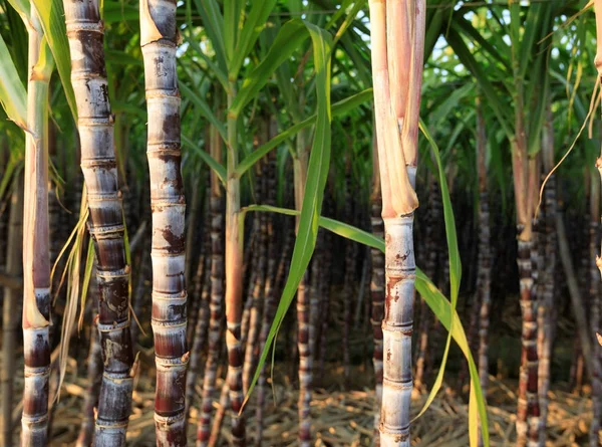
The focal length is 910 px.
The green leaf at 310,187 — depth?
1612 mm
